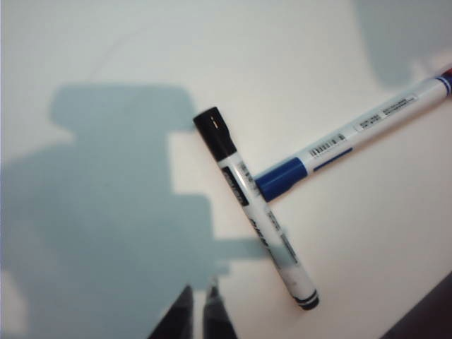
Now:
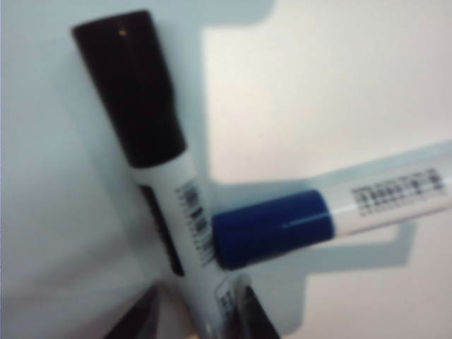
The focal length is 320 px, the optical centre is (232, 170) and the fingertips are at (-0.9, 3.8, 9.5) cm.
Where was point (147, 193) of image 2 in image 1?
[226, 170]
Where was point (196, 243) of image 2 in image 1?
[250, 186]
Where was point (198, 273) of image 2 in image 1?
[254, 201]
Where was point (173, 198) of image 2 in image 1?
[236, 168]
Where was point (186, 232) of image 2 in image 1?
[245, 182]
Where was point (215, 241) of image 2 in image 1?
[258, 187]
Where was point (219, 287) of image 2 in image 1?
[265, 207]
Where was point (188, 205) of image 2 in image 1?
[243, 171]
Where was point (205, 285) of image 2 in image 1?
[258, 207]
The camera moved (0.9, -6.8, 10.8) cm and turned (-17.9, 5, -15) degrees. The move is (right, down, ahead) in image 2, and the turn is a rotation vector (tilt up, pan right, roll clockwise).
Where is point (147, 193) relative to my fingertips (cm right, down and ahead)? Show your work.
Match in image 1: (226, 170)
Lens distortion: small
With the camera's turn undone = (226, 170) rotated by (17.9, -5, 15) degrees = (211, 62)
Shift in y = 62 - 193 = -131 px
Pixels from centre = 62 - 170 = -108 px
Depth = (focal length * move down - pixels from centre * move ahead) / shift = (320 * (-6.8) - (-108) * 10.8) / (-131) = (-2176 - (-1166.4)) / (-131) = -1009.6 / (-131) = 7.7 cm
Right of the camera = (x - centre x) * depth / focal length = (147 - 232) * 7.7 / 320 = -2.0 cm
Down from the camera = (y - centre y) * depth / focal length = (193 - 170) * 7.7 / 320 = 0.6 cm
Offset = (right, down, depth) - fingertips = (-2.0, 0.6, 7.7) - (-0.9, 3.8, 9.5) = (-1.1, -3.2, -1.8) cm
If I closed now, would that point be between the fingertips? no
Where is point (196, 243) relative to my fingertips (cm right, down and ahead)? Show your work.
Match in image 1: (250, 186)
Lens distortion: small
With the camera's turn undone = (250, 186) rotated by (17.9, -5, 15) degrees = (231, 86)
Shift in y = 86 - 243 = -157 px
Pixels from centre = 86 - 170 = -84 px
Depth = (focal length * move down - pixels from centre * move ahead) / shift = (320 * (-6.8) - (-84) * 10.8) / (-157) = (-2176 - (-907.2)) / (-157) = -1268.8 / (-157) = 8.1 cm
Right of the camera = (x - centre x) * depth / focal length = (196 - 232) * 8.1 / 320 = -0.9 cm
Down from the camera = (y - centre y) * depth / focal length = (243 - 170) * 8.1 / 320 = 1.8 cm
Offset = (right, down, depth) - fingertips = (-0.9, 1.8, 8.1) - (-0.9, 3.8, 9.5) = (0.0, -2.0, -1.4) cm
If I closed now, would that point be between the fingertips? no
